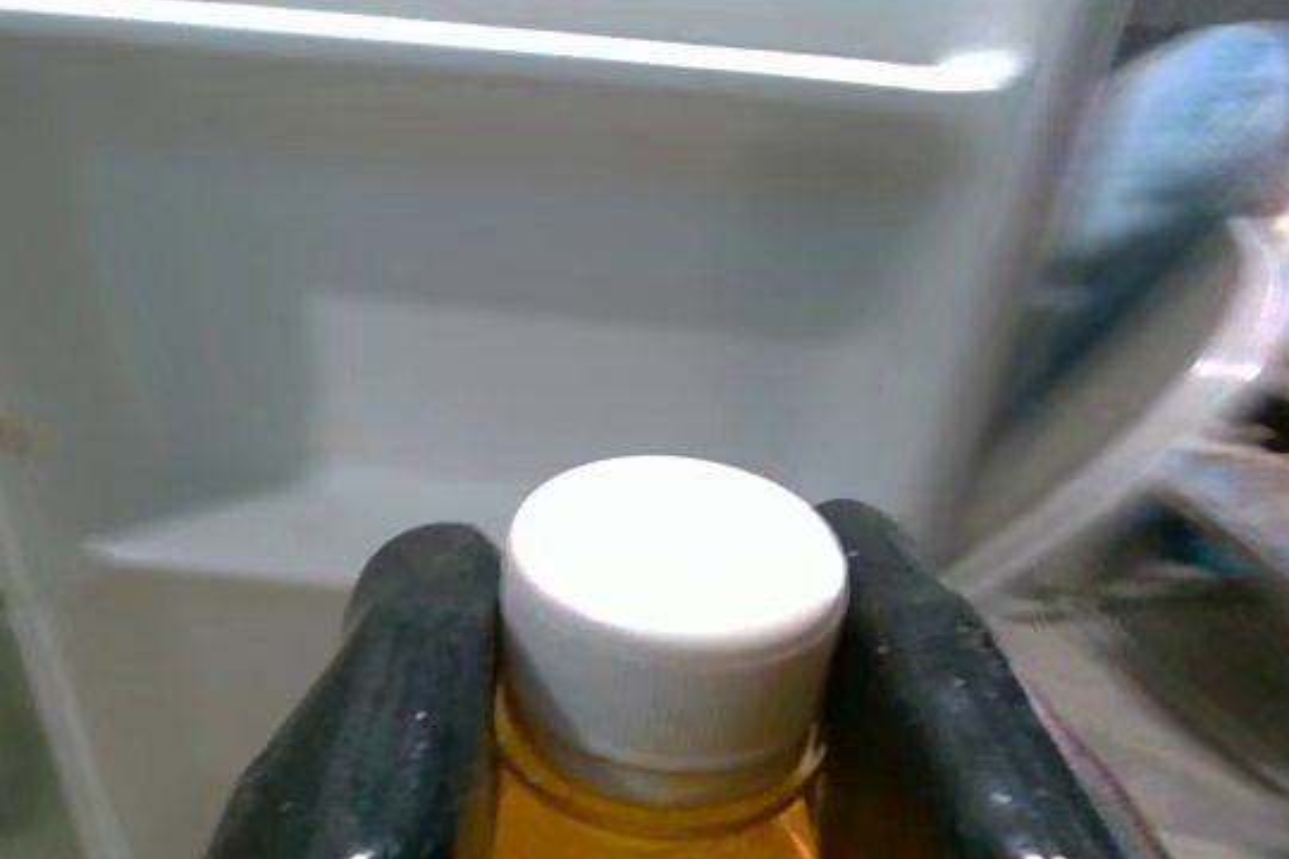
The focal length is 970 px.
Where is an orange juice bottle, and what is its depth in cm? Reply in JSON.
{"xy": [612, 733], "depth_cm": 7.2}
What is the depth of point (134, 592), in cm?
40.3
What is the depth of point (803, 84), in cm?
29.5
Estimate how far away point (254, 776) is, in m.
0.062
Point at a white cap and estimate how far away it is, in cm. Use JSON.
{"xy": [676, 588], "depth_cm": 7.2}
